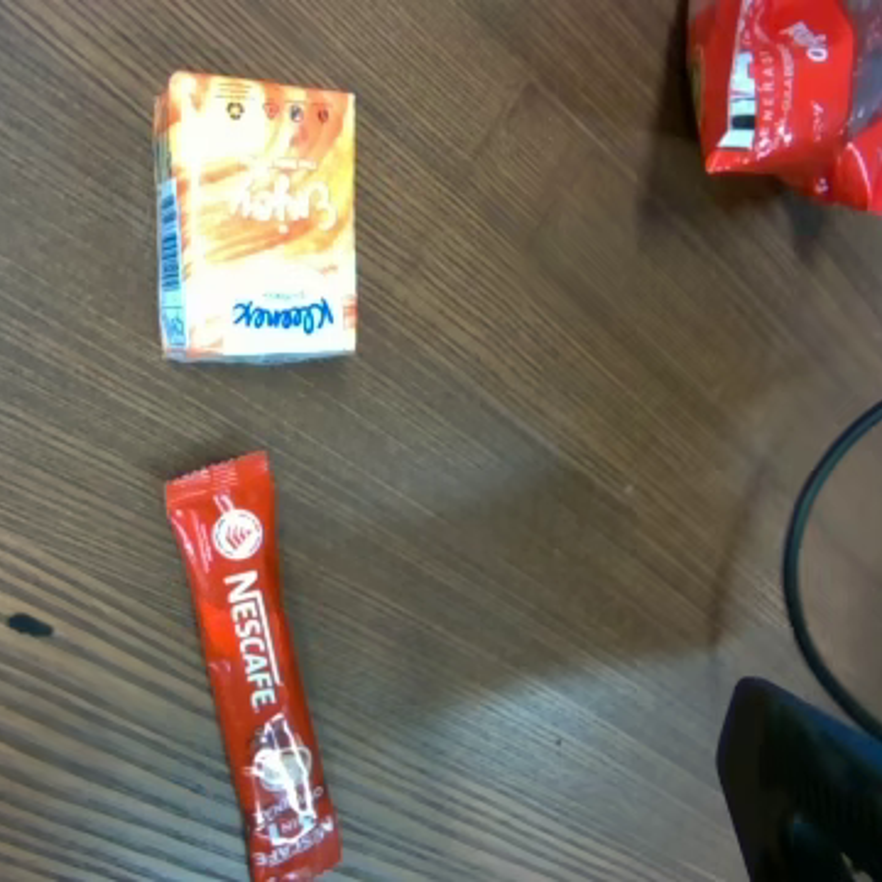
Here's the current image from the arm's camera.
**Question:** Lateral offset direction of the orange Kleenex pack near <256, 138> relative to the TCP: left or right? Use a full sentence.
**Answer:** From the hand's current position, the orange Kleenex pack near <256, 138> is to the left.

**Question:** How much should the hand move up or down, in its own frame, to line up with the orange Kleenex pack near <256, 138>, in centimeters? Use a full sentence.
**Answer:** For the arm to point straight at the orange Kleenex pack near <256, 138>, its up/down shift in the tool frame is 5.2 centimeters up.

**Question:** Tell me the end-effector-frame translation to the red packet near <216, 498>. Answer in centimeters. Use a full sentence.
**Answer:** The fingertips will meet the red packet near <216, 498> after a gripper-frame move of 3.2 centimeters left, 4.8 centimeters down and 13.6 centimeters forward.

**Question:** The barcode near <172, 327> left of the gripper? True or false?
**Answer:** true

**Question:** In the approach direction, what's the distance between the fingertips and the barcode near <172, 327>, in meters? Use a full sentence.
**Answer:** Depth-wise, along the approach, the barcode near <172, 327> lies in front of the fingers by 0.141 meters.

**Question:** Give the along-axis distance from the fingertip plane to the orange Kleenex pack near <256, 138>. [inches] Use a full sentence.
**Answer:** The forward offset of the orange Kleenex pack near <256, 138> from the gripper's fingertips along the approach axis is 6.1 inches.

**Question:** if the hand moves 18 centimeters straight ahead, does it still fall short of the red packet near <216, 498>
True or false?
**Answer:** false

